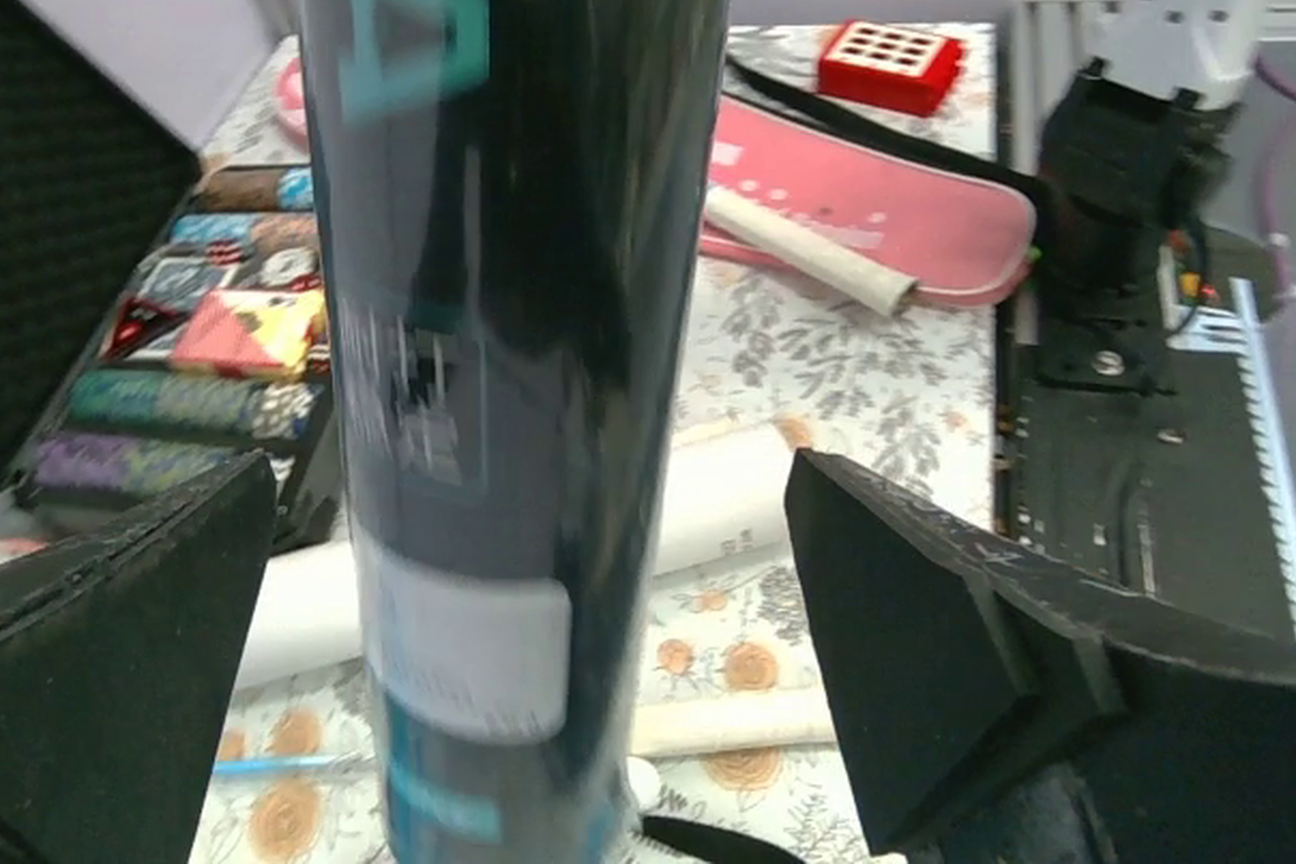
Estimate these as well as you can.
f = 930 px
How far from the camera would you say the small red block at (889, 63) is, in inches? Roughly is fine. 28 in
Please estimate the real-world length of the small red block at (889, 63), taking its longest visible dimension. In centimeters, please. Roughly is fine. 10 cm
